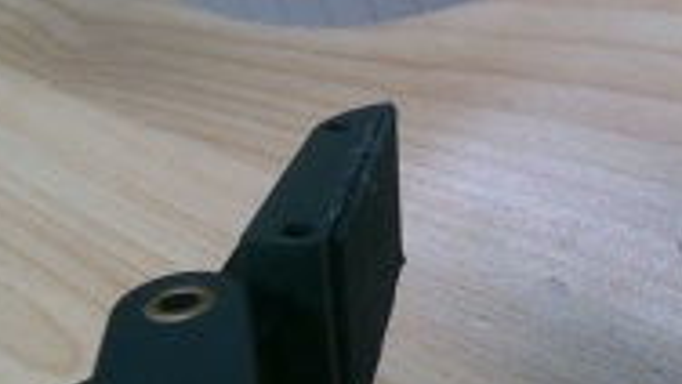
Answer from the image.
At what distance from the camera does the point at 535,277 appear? 13.5 centimeters
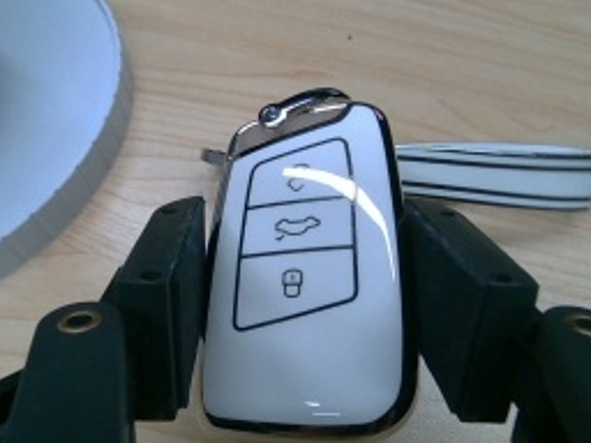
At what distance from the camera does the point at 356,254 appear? 9.6 centimeters
